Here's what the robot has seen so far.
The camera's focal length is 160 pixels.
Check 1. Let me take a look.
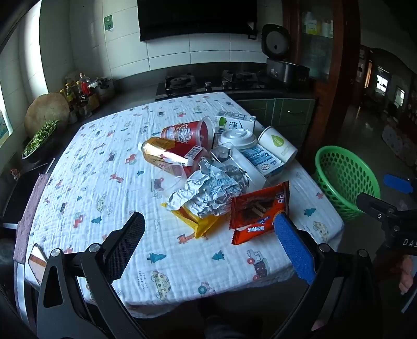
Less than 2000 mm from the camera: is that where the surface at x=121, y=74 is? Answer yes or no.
yes

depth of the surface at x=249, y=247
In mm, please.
229 mm

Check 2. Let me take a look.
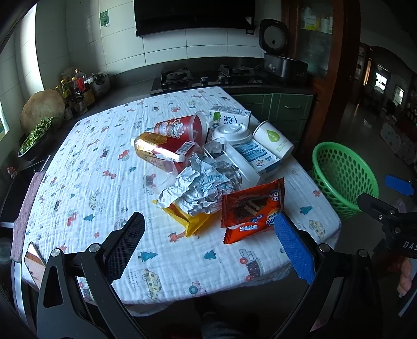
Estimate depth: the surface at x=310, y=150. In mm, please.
1163 mm

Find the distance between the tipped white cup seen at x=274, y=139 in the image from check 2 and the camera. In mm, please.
323 mm

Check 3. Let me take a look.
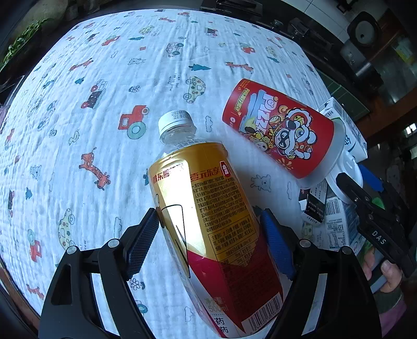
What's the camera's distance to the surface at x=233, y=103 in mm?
141 mm

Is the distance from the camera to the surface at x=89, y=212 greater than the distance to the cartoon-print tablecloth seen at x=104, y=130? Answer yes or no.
no

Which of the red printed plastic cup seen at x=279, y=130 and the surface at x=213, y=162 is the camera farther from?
the red printed plastic cup seen at x=279, y=130

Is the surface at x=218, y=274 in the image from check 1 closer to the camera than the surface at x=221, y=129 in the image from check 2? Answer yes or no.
yes

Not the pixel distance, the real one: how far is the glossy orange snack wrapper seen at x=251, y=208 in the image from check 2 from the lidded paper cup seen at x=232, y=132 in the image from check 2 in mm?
186 mm

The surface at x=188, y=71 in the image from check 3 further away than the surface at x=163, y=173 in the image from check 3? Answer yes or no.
yes

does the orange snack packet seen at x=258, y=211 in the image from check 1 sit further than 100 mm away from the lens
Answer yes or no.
yes

